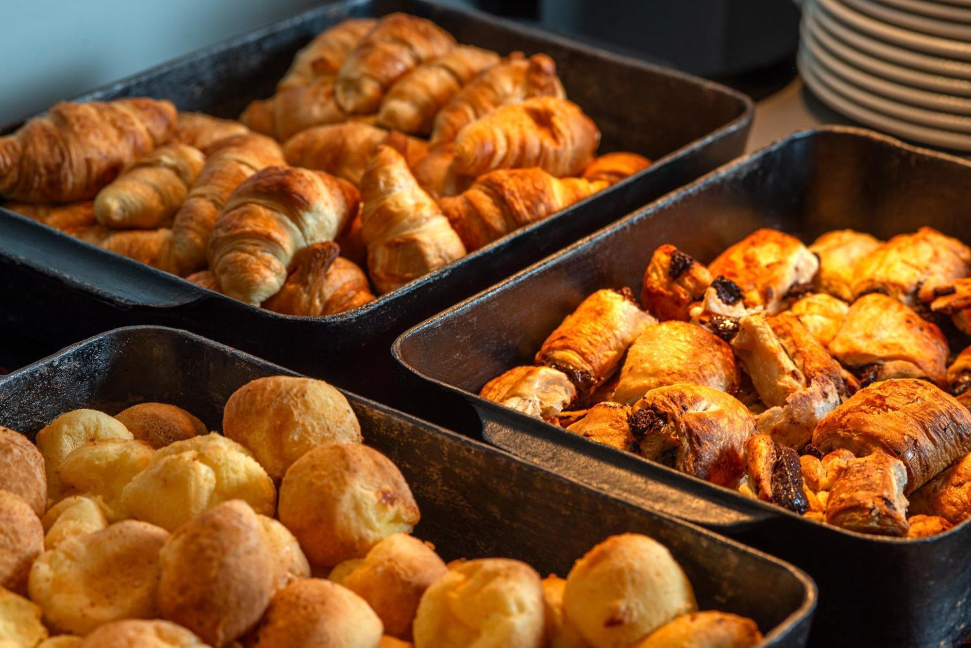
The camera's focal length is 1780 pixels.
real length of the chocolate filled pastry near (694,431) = 0.072m
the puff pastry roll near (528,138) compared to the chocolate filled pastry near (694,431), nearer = The chocolate filled pastry
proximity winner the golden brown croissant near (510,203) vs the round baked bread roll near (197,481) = The round baked bread roll
